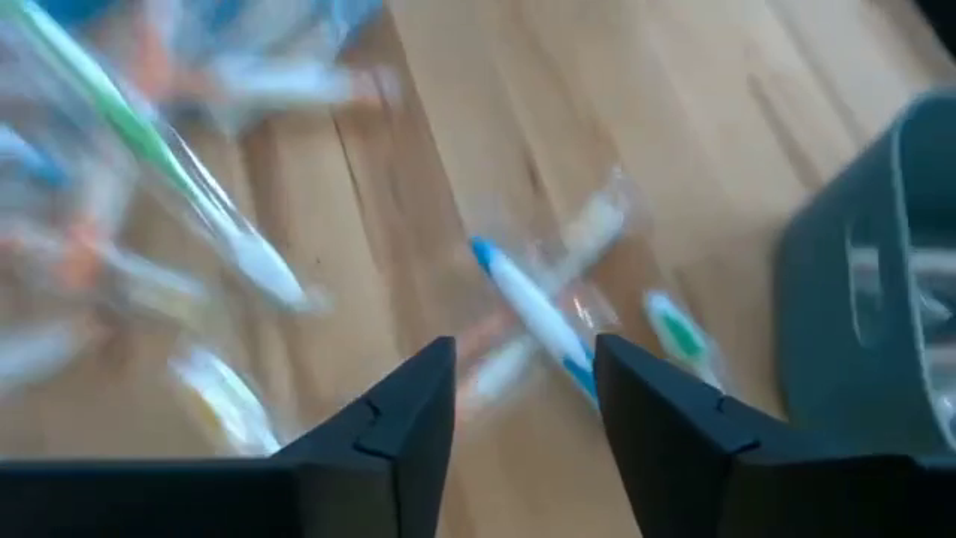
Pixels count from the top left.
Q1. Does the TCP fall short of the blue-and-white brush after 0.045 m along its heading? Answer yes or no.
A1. yes

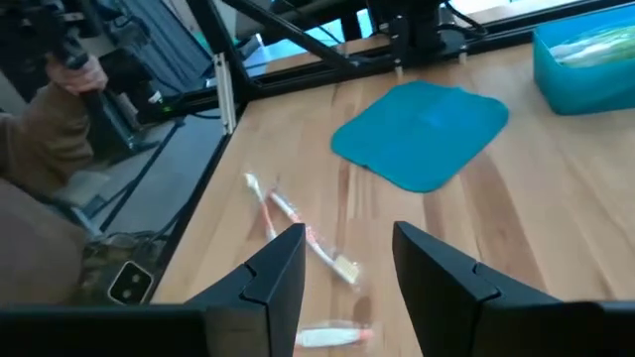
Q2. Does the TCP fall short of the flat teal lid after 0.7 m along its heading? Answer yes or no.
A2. no

